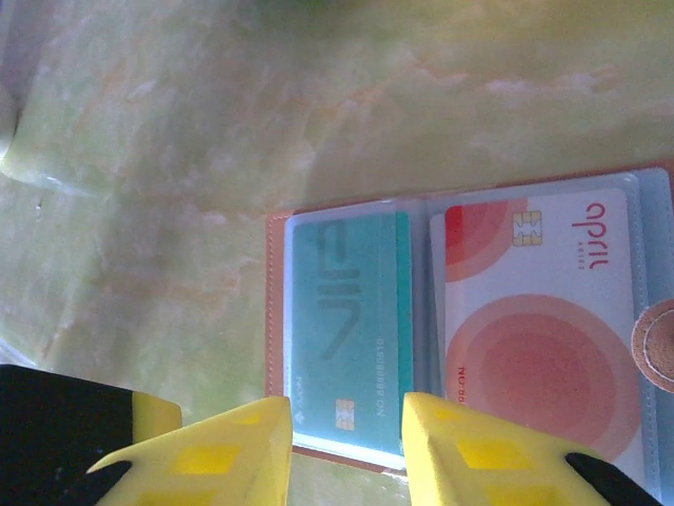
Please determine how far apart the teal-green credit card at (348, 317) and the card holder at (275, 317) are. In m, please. Estimated: 0.044 meters.
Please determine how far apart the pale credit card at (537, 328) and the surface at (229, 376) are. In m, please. Estimated: 0.143 meters.
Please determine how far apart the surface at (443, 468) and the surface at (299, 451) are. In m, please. Estimated: 0.124 meters.
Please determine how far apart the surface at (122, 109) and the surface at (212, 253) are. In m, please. Estimated: 0.145 meters.
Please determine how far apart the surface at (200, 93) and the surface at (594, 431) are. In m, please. Estimated: 0.247 meters.
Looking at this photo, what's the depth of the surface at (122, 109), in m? Approximately 0.283 meters.
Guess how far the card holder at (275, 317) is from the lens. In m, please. Its depth is about 0.189 meters.
